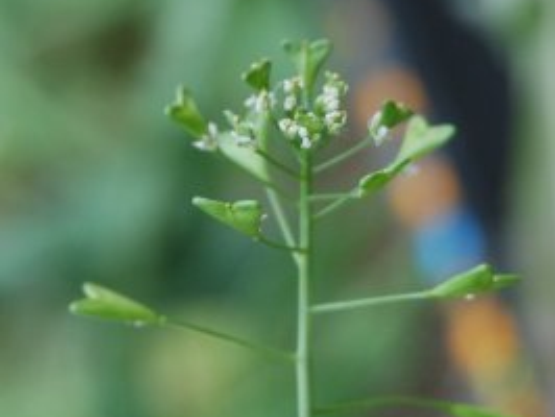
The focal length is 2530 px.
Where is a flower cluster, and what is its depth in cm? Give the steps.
Position in the image: (286, 115)
Edges: (195, 142), (343, 101)
Apparent span = √((343 - 195)² + (142 - 101)²) = 154 px
Physical span ≈ 1.2 cm
Distance = focal length · physical span / apparent span = 2530 · 1.2 / 154 = 19.7 cm
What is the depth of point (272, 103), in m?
0.202
